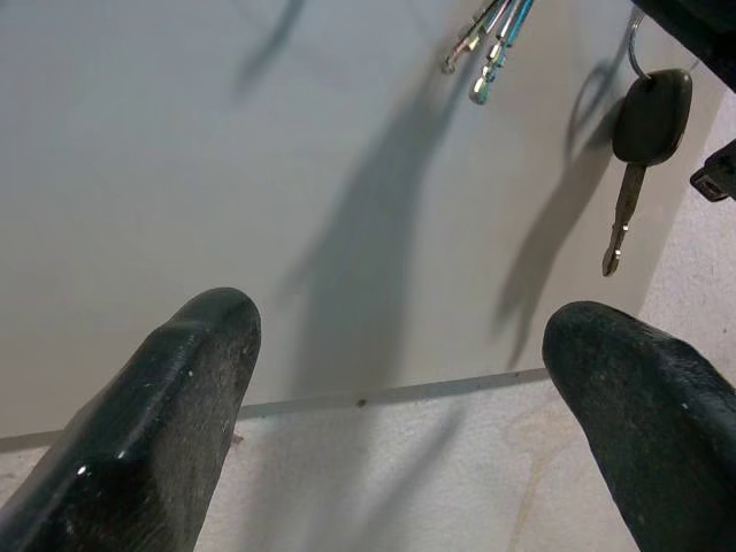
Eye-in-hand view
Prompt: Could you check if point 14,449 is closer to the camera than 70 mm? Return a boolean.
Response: false

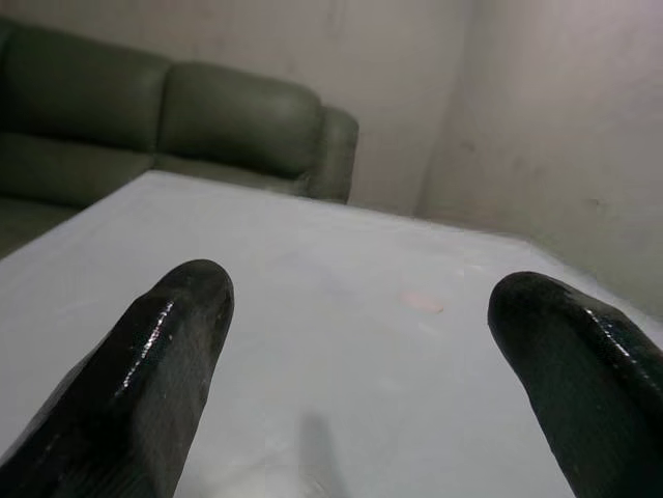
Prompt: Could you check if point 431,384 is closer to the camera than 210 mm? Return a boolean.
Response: false

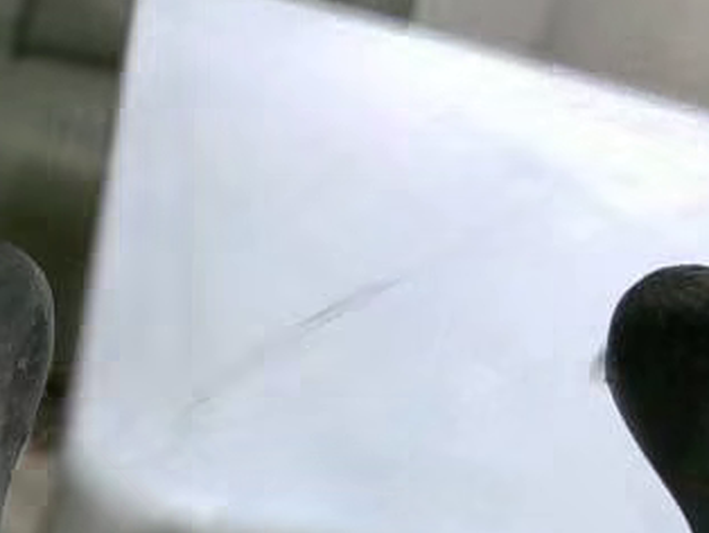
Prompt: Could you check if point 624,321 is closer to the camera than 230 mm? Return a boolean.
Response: true

